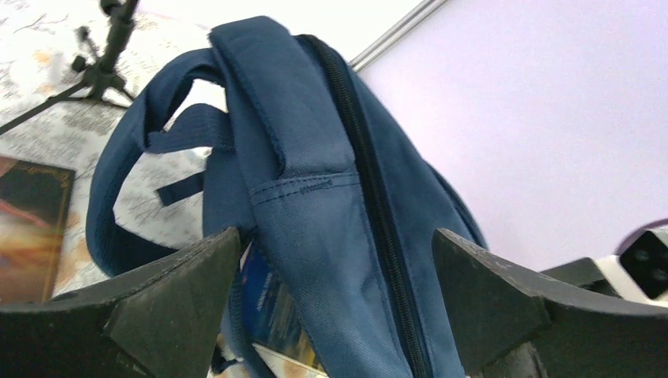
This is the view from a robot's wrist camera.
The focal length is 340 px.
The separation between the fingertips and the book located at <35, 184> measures 37.7 centimeters.
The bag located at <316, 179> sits 3.2 centimeters from the gripper's fingertips.
